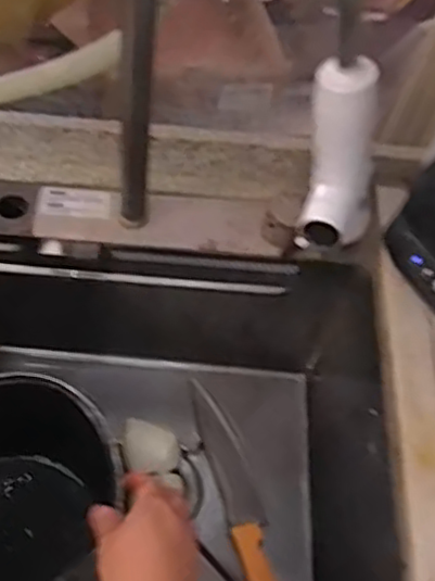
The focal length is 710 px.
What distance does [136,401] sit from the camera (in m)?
0.871

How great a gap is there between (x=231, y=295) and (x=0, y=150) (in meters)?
0.307

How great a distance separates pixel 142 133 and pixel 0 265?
0.756 feet

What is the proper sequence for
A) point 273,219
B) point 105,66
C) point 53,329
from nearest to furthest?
point 105,66, point 273,219, point 53,329

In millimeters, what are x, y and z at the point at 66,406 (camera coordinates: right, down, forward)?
(-180, 138, 815)

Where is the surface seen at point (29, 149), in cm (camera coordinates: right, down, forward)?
(-20.9, -15.6, 76.7)

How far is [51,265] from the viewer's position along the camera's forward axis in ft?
2.468

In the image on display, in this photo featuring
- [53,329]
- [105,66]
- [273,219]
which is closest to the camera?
[105,66]

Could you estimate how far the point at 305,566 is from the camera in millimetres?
774

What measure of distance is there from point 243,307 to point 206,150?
0.184m

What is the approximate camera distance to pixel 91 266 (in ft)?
2.458

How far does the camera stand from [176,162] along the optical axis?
78.4cm

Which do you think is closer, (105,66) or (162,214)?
(105,66)

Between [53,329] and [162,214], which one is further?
[53,329]

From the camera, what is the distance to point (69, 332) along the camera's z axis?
838 mm

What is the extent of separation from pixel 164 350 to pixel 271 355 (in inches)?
5.33

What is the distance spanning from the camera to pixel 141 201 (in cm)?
72.0

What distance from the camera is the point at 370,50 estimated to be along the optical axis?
1525 millimetres

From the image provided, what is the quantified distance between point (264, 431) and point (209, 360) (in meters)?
0.112

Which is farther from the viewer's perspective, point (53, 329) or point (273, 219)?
point (53, 329)

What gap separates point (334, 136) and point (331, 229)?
0.086 m

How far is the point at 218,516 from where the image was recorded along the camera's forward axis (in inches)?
31.92

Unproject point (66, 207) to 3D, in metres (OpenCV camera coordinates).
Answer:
(-0.161, -0.087, 0.739)
